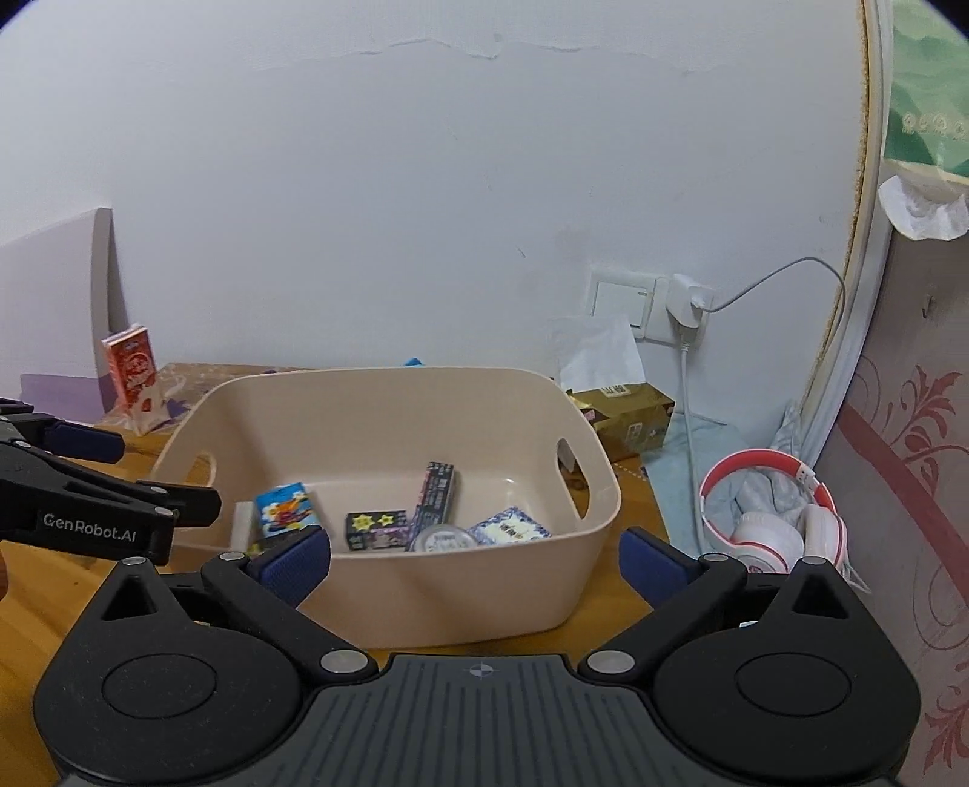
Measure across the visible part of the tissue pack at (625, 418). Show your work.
True size ≈ 7.7 cm
Opposite edges: (619, 385), (632, 455)
Size in pixels = √((632 − 619)² + (455 − 385)²) = 71 px
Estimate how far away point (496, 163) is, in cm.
47.5
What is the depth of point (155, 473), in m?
0.235
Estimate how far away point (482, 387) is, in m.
0.389
